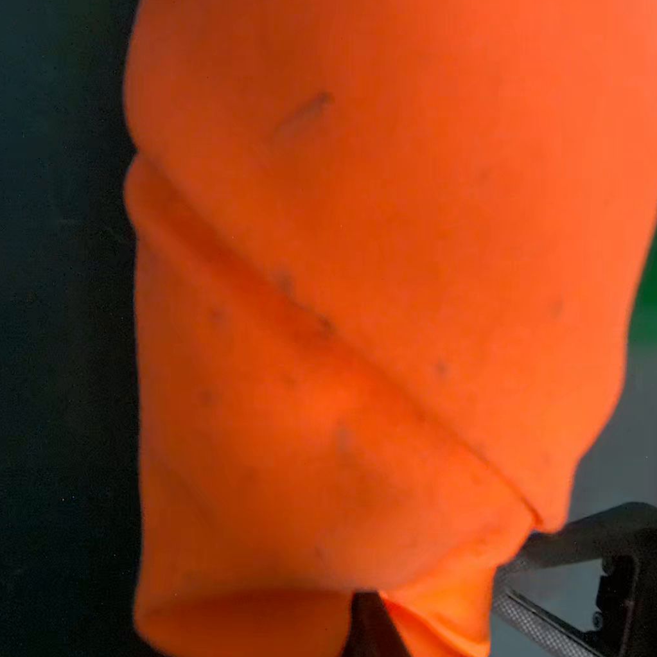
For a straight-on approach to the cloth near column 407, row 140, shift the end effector 2cm right and 9cm up.
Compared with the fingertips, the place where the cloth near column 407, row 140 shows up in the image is higher.
